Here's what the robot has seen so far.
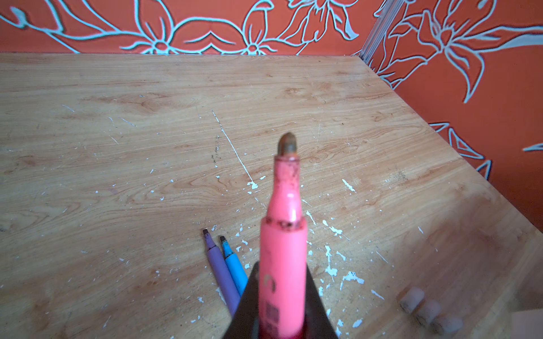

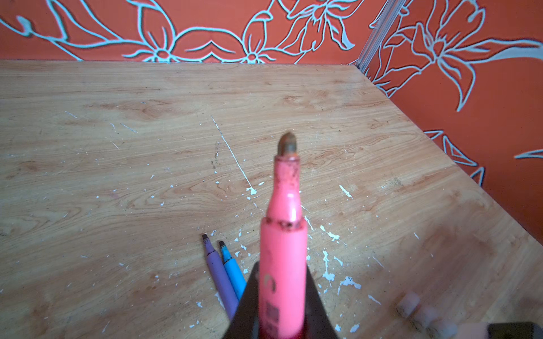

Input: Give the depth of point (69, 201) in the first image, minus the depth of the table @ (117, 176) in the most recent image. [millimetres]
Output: -38
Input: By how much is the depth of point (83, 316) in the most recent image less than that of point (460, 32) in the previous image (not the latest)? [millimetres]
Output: 319
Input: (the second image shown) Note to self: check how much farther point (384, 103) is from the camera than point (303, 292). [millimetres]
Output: 537
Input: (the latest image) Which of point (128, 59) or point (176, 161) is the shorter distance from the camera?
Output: point (176, 161)
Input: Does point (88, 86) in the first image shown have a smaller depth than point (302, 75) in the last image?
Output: Yes.
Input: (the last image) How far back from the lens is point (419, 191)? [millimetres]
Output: 404
